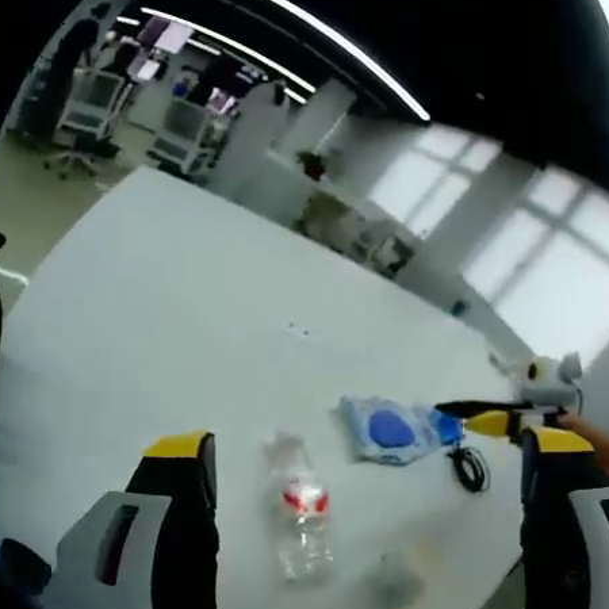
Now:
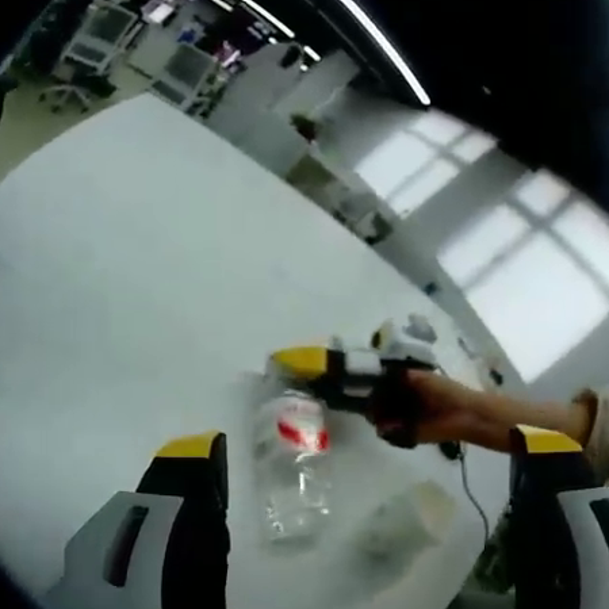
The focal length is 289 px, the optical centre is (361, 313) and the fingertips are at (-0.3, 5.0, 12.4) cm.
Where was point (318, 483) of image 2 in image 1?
[325, 533]
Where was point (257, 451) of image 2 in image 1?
[273, 512]
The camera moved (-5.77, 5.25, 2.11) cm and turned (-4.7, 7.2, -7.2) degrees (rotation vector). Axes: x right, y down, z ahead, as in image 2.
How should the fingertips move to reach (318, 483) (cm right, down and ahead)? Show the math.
In image 1: (325, 533)
Lens distortion: too large to triangulate
Depth by eye: about 23.3 cm
Right of the camera: about -4.0 cm
Down from the camera: about 15.8 cm
Offset = (right, down, depth) - fingertips = (-4.0, 15.8, 23.3) - (-0.3, 5.0, 12.4) = (-3.7, 10.8, 10.9) cm
Between the fingers? no
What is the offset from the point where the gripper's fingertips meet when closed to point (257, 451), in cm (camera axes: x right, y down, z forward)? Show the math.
In image 1: (273, 512)
Lens distortion: too large to triangulate
Depth by eye: about 21.4 cm
Right of the camera: about -8.9 cm
Down from the camera: about 11.7 cm
Offset = (right, down, depth) - fingertips = (-8.9, 11.7, 21.4) - (-0.3, 5.0, 12.4) = (-8.6, 6.7, 9.0) cm
Between the fingers? no
